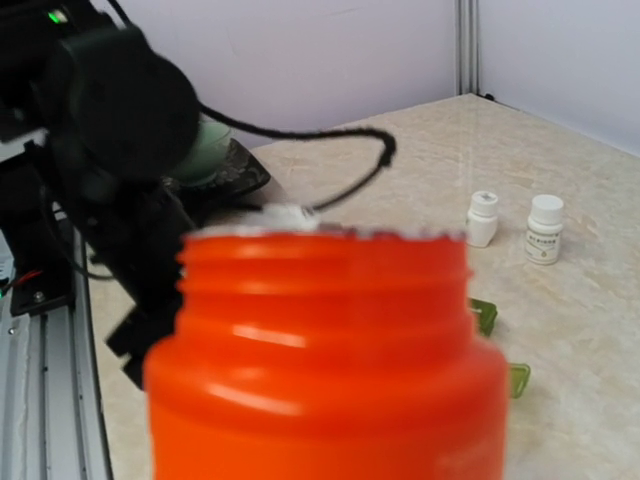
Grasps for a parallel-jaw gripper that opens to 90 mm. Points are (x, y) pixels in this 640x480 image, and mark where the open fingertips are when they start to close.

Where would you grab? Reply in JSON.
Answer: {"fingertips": [[515, 227], [571, 235]]}

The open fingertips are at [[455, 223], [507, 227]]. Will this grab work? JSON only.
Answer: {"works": true}

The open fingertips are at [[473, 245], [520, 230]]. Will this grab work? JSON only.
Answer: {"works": false, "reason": "slips"}

